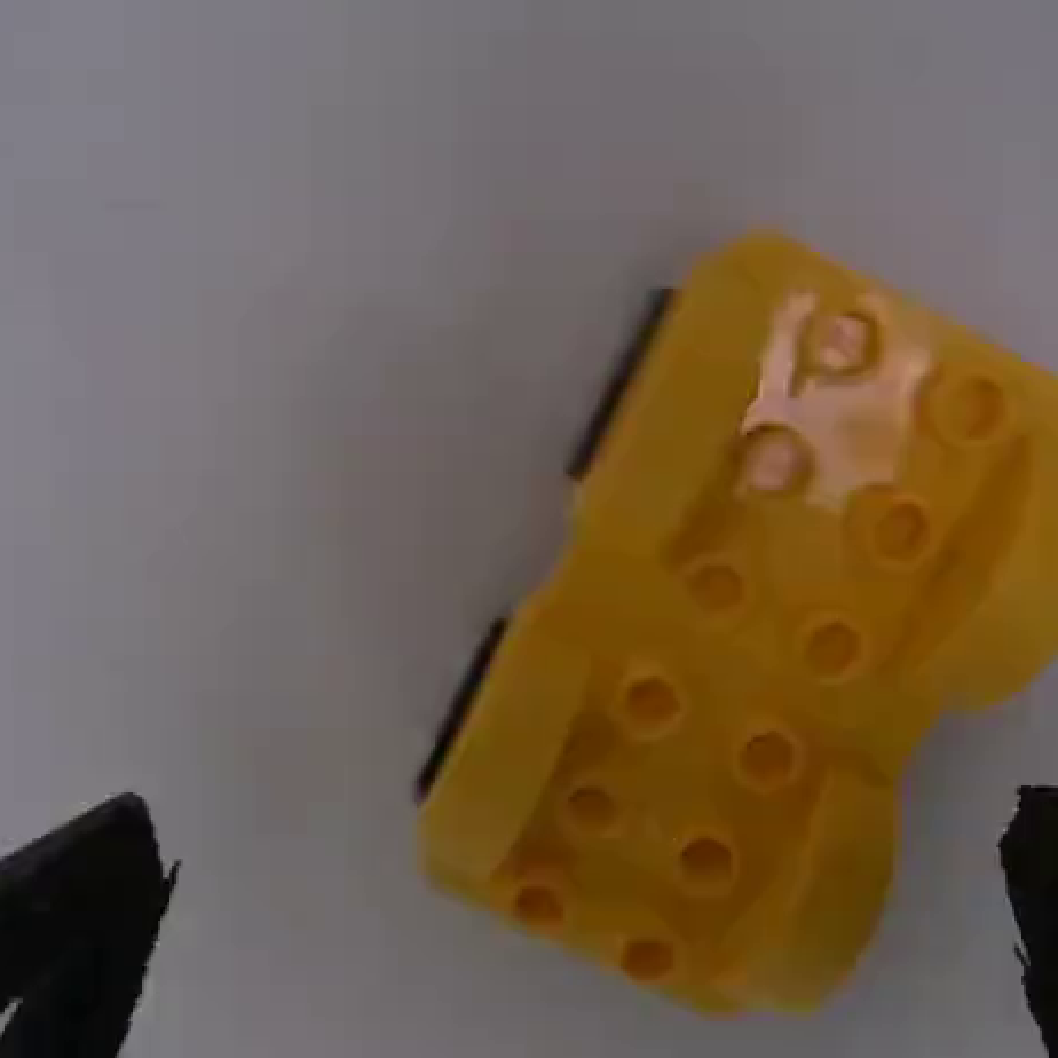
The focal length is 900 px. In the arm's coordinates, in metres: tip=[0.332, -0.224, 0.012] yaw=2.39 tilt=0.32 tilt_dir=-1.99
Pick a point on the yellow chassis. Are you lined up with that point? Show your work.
Yellow chassis: pixel (761, 626)
Where the gripper would land: (601, 775)
Gap right in the image ≈ 0.020 m
Gap up in the image ≈ 0.020 m
Image right, in the arm's axes = (cos(yaw), sin(yaw)) = (cos(2.39), sin(2.39)) = (-0.731, 0.683)
Image up, in the arm's axes = (-sin(yaw), cos(yaw)) = (-0.683, -0.731)
Move = gap right × image right + gap up × image up = 0.020 × (-0.731, 0.683) + 0.020 × (-0.683, -0.731) = (-0.028, -0.001) m
Target = tip + move = (0.332, -0.224) + (-0.028, -0.001) = (0.304, -0.225) m
Length of the move = √((-0.028)² + (-0.001)²) = 0.028 m
Lined up (within 0.02 m)? 0.028 ≥ 0.02, so no
